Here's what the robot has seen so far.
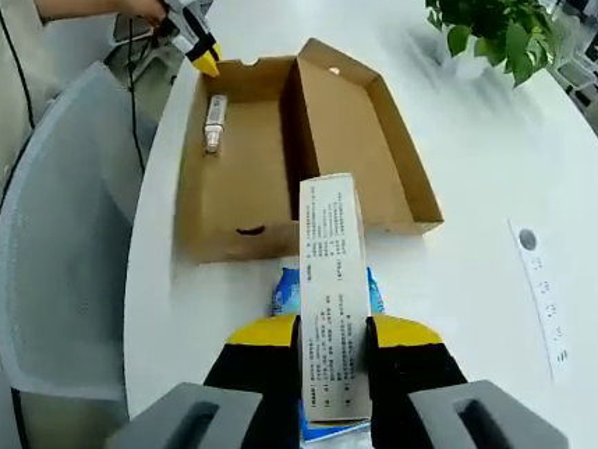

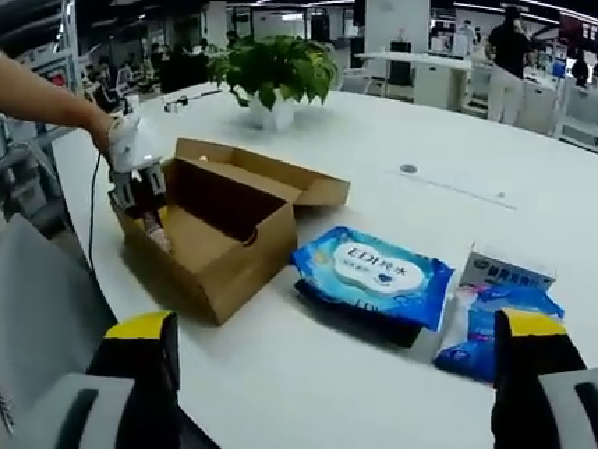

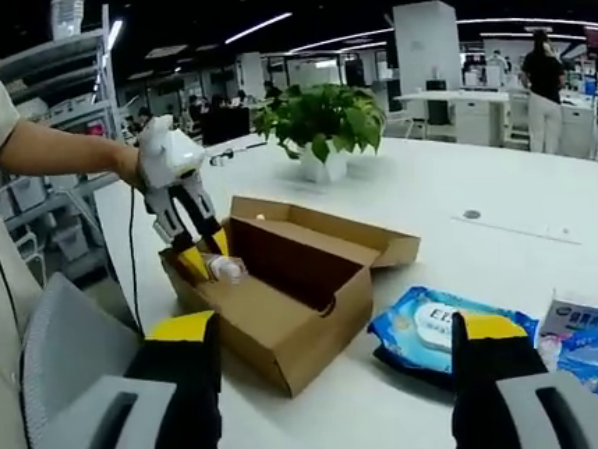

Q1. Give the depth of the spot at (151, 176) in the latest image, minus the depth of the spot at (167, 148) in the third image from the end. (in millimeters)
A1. -116 mm

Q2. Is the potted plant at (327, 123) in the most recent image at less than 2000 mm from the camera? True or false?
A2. true

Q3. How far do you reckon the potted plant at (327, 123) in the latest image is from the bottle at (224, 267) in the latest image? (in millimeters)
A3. roughly 529 mm

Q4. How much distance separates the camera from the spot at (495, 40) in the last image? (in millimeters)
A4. roughly 4298 mm

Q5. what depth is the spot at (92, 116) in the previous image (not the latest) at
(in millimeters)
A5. roughly 349 mm

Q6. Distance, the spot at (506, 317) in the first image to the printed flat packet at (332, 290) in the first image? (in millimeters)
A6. roughly 352 mm

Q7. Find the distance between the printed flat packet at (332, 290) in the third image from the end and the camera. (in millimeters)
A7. roughly 120 mm

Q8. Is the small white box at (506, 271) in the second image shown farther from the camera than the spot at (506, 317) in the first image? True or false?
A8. false

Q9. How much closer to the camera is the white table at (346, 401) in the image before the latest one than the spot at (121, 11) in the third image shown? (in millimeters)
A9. 2435 mm

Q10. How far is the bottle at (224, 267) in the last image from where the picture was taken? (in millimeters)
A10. roughly 354 mm

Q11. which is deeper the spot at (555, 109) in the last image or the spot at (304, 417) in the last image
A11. the spot at (555, 109) in the last image

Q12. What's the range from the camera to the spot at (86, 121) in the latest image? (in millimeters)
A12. roughly 2182 mm

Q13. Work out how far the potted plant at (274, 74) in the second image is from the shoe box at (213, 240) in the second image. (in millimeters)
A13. roughly 504 mm

